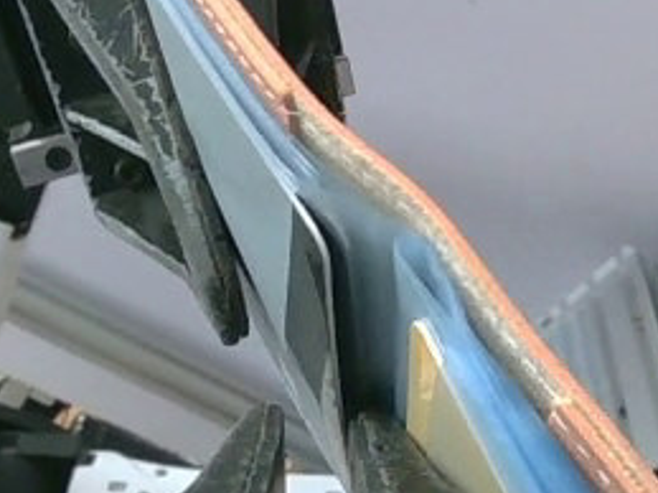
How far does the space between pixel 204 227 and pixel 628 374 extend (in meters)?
0.568

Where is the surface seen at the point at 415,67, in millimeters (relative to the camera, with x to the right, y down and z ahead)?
(55, -114, 649)

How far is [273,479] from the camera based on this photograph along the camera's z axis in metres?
0.116

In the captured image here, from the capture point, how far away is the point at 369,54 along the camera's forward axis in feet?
2.124

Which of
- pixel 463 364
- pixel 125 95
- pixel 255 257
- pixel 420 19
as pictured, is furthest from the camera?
pixel 420 19

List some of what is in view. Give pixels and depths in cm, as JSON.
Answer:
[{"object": "grey card", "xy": [242, 171], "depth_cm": 13.2}, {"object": "golden-yellow card", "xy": [445, 407], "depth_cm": 11.2}]

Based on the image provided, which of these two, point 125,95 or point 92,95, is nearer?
point 125,95

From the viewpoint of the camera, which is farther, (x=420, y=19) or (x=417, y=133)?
(x=417, y=133)

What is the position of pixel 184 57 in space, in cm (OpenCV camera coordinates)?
(-1.9, -2.4, 13.0)

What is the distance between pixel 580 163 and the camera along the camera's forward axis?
0.690m

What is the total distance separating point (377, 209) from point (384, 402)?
0.032 m

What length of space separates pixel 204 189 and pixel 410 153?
1.772ft

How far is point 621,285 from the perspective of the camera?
0.730 m

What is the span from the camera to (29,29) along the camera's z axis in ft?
0.684

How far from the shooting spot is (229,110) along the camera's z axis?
0.405ft

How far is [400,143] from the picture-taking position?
68.8 cm

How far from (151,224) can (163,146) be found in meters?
0.046

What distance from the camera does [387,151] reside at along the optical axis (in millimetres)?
693
